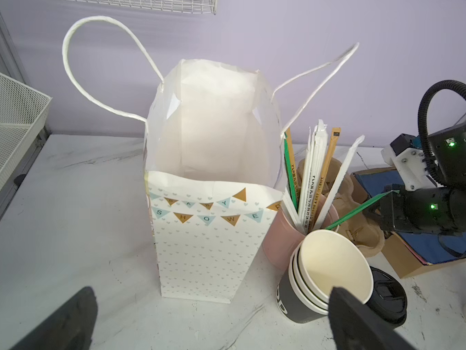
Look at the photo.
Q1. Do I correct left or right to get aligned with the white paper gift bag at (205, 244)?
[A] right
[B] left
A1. [B]

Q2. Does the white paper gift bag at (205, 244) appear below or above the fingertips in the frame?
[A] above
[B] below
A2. [A]

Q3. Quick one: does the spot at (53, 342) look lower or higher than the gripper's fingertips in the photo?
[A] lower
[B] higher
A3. [A]

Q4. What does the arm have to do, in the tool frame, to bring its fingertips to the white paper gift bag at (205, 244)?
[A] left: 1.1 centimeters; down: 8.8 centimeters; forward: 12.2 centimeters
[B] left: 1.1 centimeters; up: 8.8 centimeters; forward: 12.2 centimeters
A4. [A]

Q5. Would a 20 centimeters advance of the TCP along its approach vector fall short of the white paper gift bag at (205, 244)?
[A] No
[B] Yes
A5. [A]

